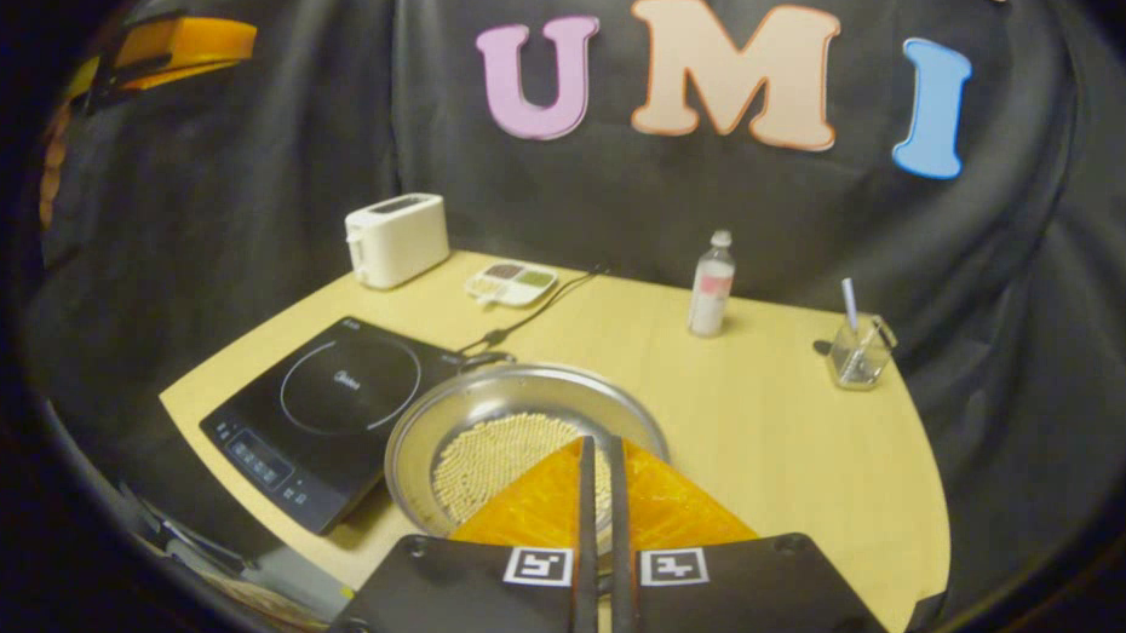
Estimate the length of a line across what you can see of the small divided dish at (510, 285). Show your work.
Actual size: about 18.1 cm
Opposite edges: (470, 280), (554, 287)
Size in pixels = sqrt((554 - 470)^2 + (287 - 280)^2) = 84 px
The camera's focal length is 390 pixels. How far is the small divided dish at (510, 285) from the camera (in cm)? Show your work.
Depth = focal length * actual size / size in pixels = 390 * 18.1 / 84 = 84.0 cm
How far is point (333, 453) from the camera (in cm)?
30.5
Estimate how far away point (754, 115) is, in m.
0.650
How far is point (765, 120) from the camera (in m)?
0.647
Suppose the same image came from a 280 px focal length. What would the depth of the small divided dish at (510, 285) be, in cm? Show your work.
Depth = focal length * actual size / size in pixels = 280 * 18.1 / 84 = 60.3 cm
